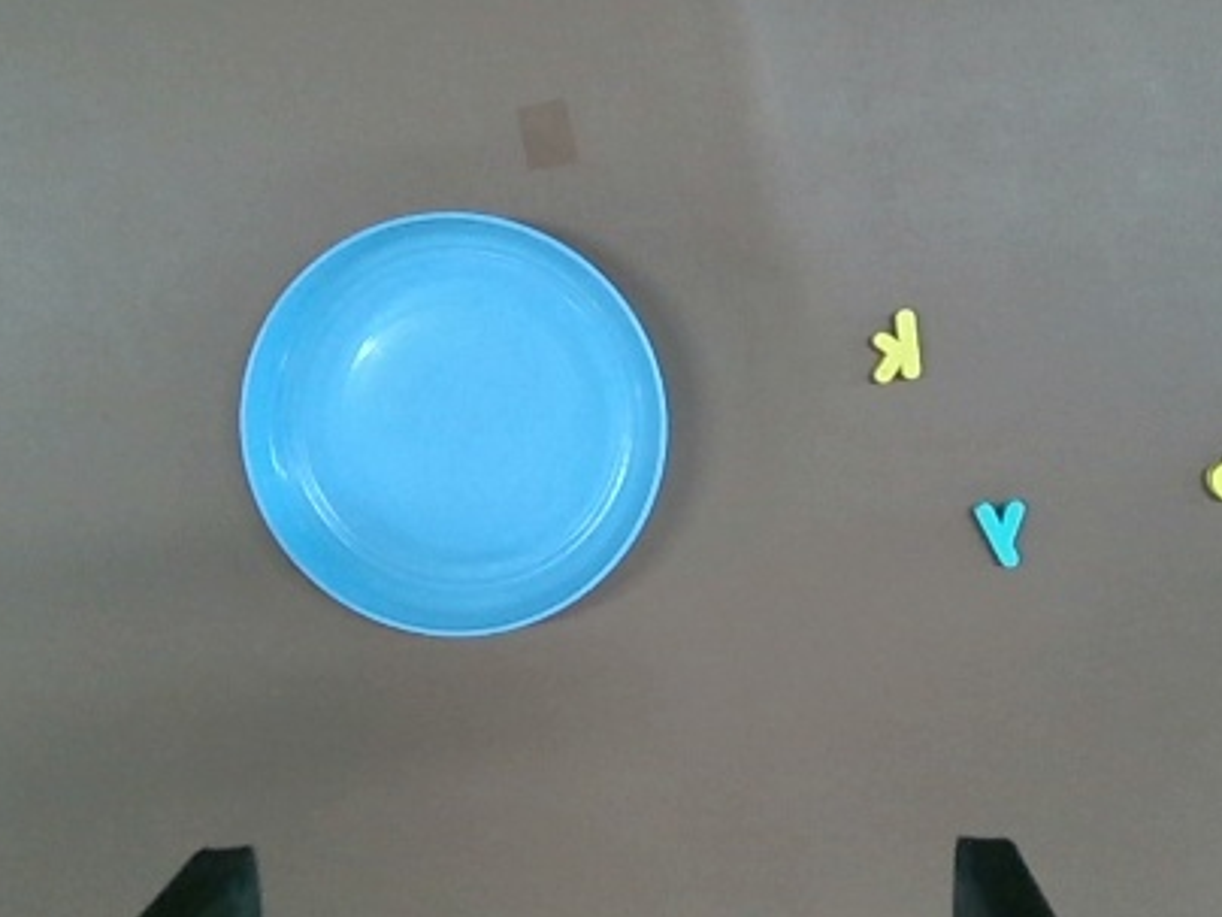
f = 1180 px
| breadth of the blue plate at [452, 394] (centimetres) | 19.6 |
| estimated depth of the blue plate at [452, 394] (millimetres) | 561 |
